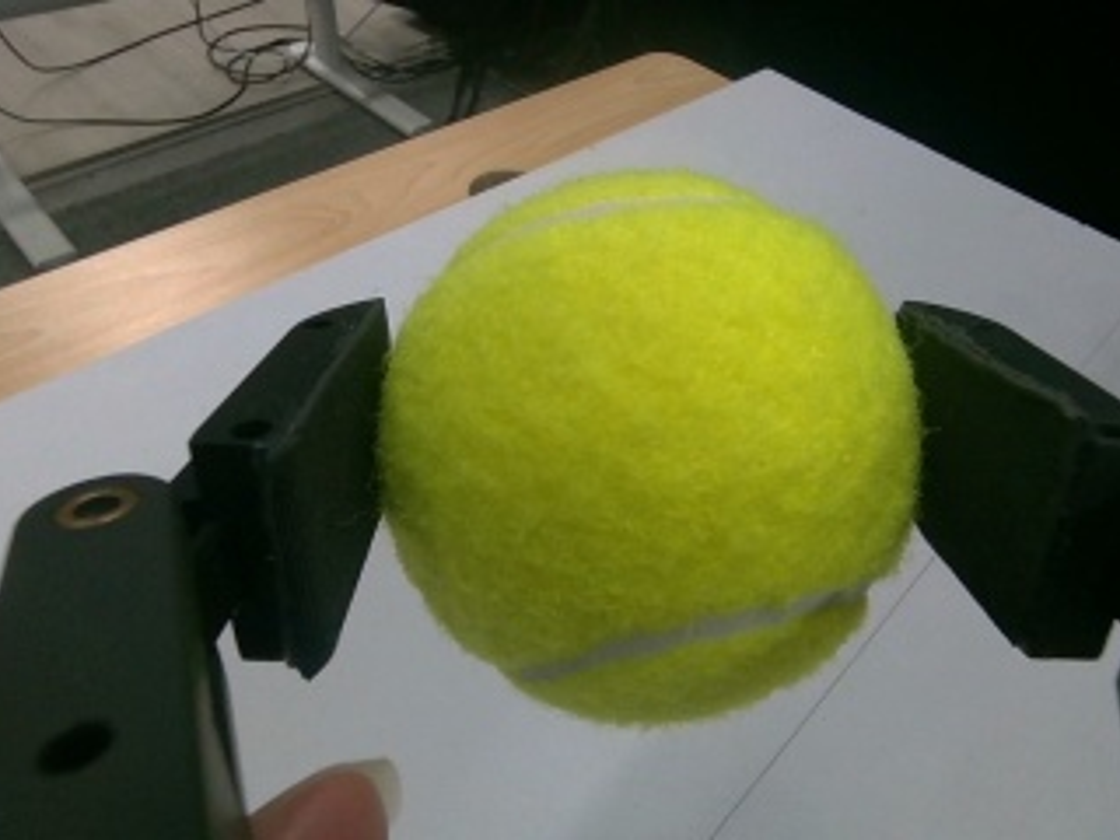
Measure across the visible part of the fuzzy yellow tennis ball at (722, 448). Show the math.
True size ≈ 6.6 cm
Edges: (383, 448), (918, 448)
Size in the image = 918 - 383 = 535 px
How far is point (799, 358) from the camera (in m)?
0.083
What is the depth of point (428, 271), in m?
0.382
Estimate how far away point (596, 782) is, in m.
0.228
